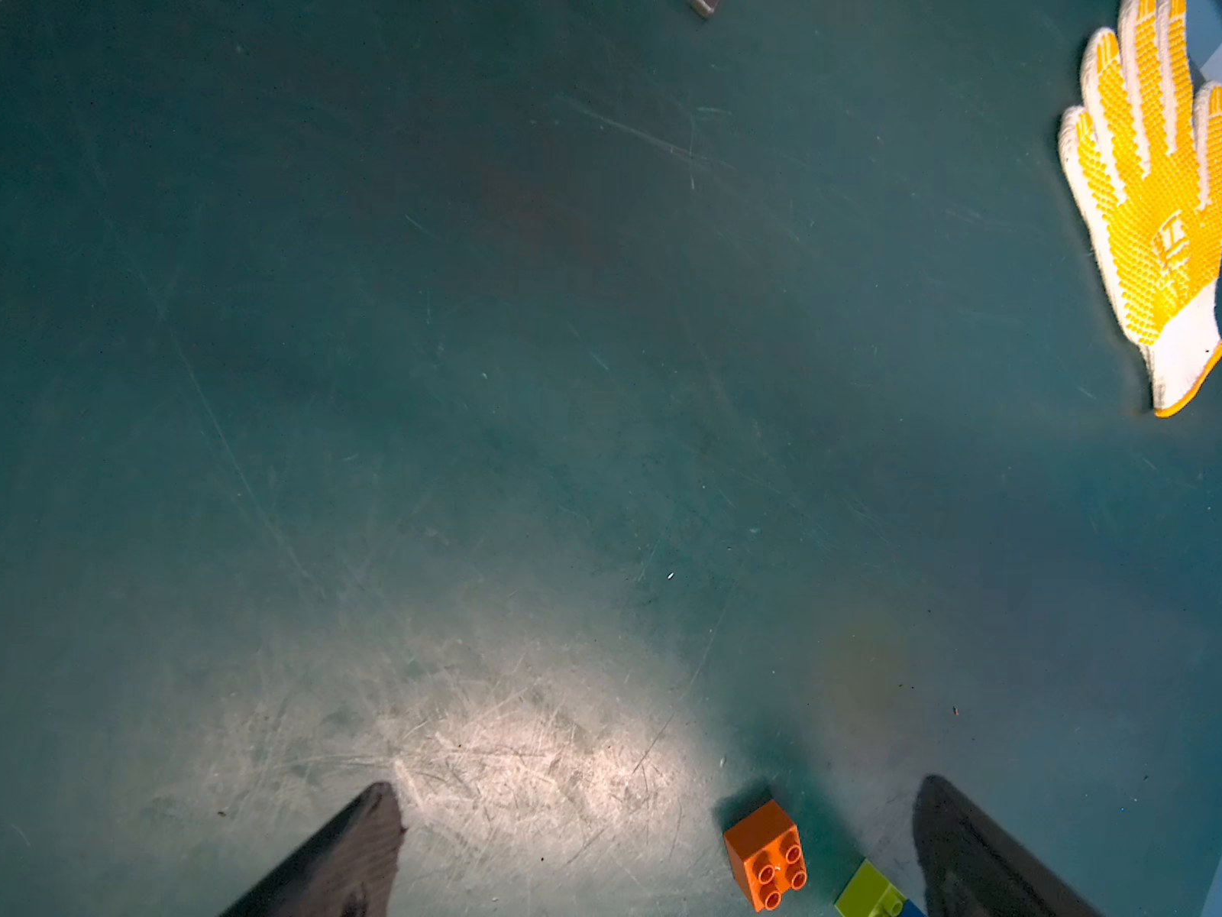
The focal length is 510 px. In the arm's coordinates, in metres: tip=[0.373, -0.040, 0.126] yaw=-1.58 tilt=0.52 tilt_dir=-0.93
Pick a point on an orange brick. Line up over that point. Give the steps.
Orange brick: pixel (764, 848)
Spot straight below the gripper: (533, 577)
Offset right in the picture: about 0.099 m
Offset up in the picture: about -0.133 m
Picture right, in the arm's axes = (cos(yaw), sin(yaw)) = (cos(-1.58), sin(-1.58)) = (-0.009, -1.000)
Picture up, in the arm's axes = (-sin(yaw), cos(yaw)) = (1.000, -0.009)
Move = offset right * picture right + offset up * picture up = 0.099 * (-0.009, -1.000) + (-0.133) * (1.000, -0.009) = (-0.134, -0.098) m
Target = tip + move = (0.373, -0.040) + (-0.134, -0.098) = (0.239, -0.138) m
Distance to move = sqrt((-0.134)^2 + (-0.098)^2) = 0.166 m
Lined up before the move (within 0.02 m)? 0.166 >= 0.02, so no
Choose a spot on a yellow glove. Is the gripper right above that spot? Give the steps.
Yellow glove: pixel (1146, 170)
Spot straight below the gripper: (533, 577)
Offset right in the picture: about 0.344 m
Offset up in the picture: about 0.182 m
Picture right, in the arm's axes = (cos(yaw), sin(yaw)) = (cos(-1.58), sin(-1.58)) = (-0.009, -1.000)
Picture up, in the arm's axes = (-sin(yaw), cos(yaw)) = (1.000, -0.009)
Move = offset right * picture right + offset up * picture up = 0.344 * (-0.009, -1.000) + 0.182 * (1.000, -0.009) = (0.179, -0.346) m
Target = tip + move = (0.373, -0.040) + (0.179, -0.346) = (0.552, -0.386) m
Distance to move = sqrt(0.179^2 + (-0.346)^2) = 0.390 m
Lined up (within 0.02 m)? 0.390 >= 0.02, so no
